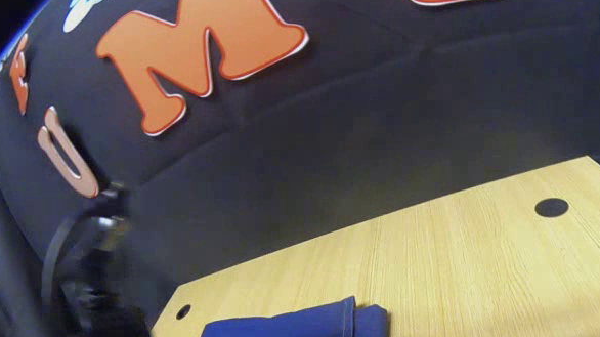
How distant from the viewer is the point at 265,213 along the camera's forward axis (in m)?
0.678

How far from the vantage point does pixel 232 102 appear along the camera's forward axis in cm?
55.3

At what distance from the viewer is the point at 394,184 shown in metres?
0.570

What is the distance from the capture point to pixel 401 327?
12.96 inches

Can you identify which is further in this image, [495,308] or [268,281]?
[268,281]

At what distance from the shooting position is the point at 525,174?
47.8 cm

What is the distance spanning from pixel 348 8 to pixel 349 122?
0.687ft

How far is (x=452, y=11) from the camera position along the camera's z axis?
39.1 cm

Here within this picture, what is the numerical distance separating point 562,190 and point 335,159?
385 mm

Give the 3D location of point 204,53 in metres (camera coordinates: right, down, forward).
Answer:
(-0.177, -0.222, 0.510)

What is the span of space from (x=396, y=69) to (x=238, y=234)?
509 millimetres

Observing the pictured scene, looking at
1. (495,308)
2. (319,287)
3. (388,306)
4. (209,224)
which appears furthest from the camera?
(209,224)

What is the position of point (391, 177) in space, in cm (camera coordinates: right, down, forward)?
(16.0, 1.7, 56.2)

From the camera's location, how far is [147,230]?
2.605 feet

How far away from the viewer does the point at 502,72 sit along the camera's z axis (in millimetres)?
410

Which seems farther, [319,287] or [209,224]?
[209,224]

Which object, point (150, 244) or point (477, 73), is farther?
point (150, 244)

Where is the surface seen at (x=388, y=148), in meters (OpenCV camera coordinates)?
(0.143, -0.040, 0.532)

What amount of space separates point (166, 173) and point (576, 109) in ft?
2.563

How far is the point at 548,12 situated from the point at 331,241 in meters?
0.601

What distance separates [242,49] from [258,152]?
0.211 meters

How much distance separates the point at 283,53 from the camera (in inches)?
19.24

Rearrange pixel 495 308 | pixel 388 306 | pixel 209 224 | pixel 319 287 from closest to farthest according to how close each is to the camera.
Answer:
1. pixel 495 308
2. pixel 388 306
3. pixel 319 287
4. pixel 209 224
